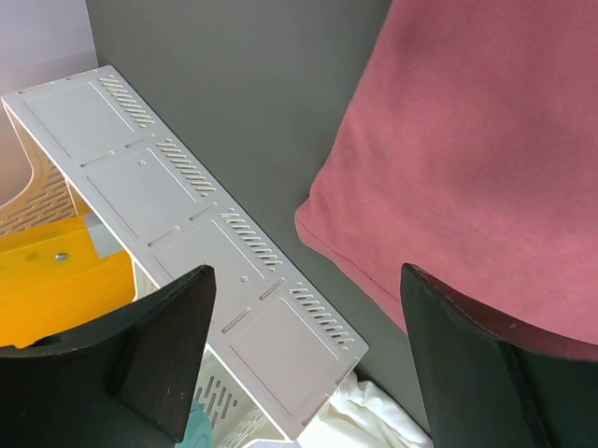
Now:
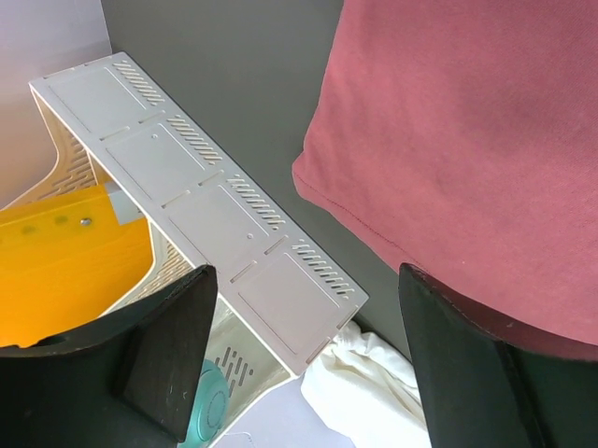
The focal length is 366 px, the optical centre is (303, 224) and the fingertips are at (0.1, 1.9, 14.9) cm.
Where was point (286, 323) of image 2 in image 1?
[281, 379]
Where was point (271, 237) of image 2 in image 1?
[267, 280]
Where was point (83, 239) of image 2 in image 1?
[58, 274]
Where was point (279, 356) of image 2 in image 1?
[273, 417]
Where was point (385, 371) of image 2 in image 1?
[382, 423]
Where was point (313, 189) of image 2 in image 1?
[318, 239]
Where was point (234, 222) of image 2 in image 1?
[227, 263]
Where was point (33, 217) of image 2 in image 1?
[0, 254]
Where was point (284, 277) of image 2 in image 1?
[280, 326]
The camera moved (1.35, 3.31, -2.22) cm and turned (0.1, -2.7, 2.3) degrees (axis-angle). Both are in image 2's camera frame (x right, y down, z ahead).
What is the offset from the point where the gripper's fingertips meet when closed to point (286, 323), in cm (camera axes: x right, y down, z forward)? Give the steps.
Same point in image 1: (281, 379)
Lens distortion: small
With the camera's turn undone = (281, 379) rotated by (-0.1, 2.7, -2.3) degrees = (305, 380)
Disparity in y = 380 − 323 = 57 px
Pixels from centre = 380 − 224 = 156 px
Depth = (focal length × move down − pixels from centre × move ahead) ÷ disparity = (366 × 3.31 − 156 × (-2.22)) ÷ 57 = (1211.46 − (-346.32)) ÷ 57 = 1557.78 ÷ 57 = 27.3 cm
Right of the camera = (x − centre x) × depth ÷ focal length = (286 − 303) × 27.3 ÷ 366 = -1.3 cm
Down from the camera = (y − centre y) × depth ÷ focal length = (323 − 224) × 27.3 ÷ 366 = 7.4 cm
Offset = (right, down, depth) − fingertips = (-1.3, 7.4, 27.3) − (0.1, 1.9, 14.9) = (-1.4, 5.5, 12.4) cm
Would closing now pinch that exact spot? no
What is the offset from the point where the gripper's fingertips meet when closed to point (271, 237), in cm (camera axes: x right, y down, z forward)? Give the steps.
Same point in image 1: (267, 280)
Lens distortion: small
With the camera's turn undone = (267, 280) rotated by (-0.1, 2.7, -2.3) degrees = (287, 282)
Disparity in y = 282 − 237 = 45 px
Pixels from centre = 282 − 224 = 58 px
Depth = (focal length × move down − pixels from centre × move ahead) ÷ disparity = (366 × 3.31 − 58 × (-2.22)) ÷ 45 = (1211.46 − (-128.76)) ÷ 45 = 1340.22 ÷ 45 = 29.8 cm
Right of the camera = (x − centre x) × depth ÷ focal length = (271 − 303) × 29.8 ÷ 366 = -2.6 cm
Down from the camera = (y − centre y) × depth ÷ focal length = (237 − 224) × 29.8 ÷ 366 = 1.1 cm
Offset = (right, down, depth) − fingertips = (-2.6, 1.1, 29.8) − (0.1, 1.9, 14.9) = (-2.7, -0.8, 14.9) cm
Would closing now pinch that exact spot? no
